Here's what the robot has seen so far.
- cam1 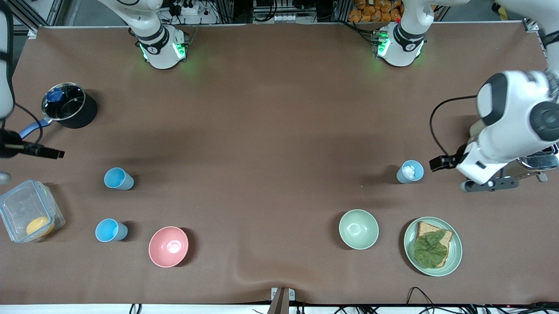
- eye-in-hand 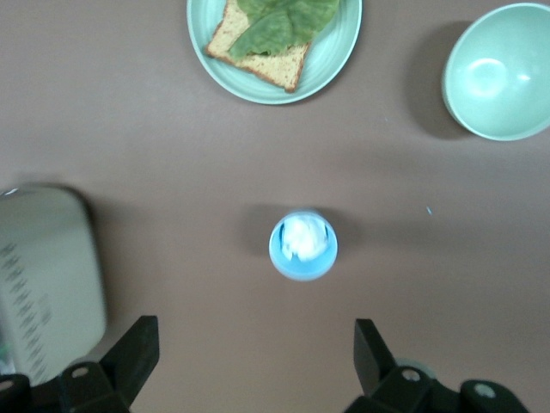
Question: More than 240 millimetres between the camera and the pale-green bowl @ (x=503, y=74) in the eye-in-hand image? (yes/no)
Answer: yes

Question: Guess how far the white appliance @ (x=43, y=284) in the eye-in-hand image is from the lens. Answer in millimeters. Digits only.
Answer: 375

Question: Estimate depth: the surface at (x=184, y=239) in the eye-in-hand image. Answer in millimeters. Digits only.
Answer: 472

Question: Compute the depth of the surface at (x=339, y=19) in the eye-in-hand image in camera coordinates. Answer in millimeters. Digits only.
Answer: 382

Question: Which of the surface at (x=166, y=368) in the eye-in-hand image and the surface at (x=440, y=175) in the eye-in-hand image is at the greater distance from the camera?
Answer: surface at (x=166, y=368) in the eye-in-hand image

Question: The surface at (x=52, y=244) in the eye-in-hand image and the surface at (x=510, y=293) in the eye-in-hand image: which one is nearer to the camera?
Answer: surface at (x=52, y=244) in the eye-in-hand image

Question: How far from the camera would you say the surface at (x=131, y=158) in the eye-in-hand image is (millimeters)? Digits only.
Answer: 450

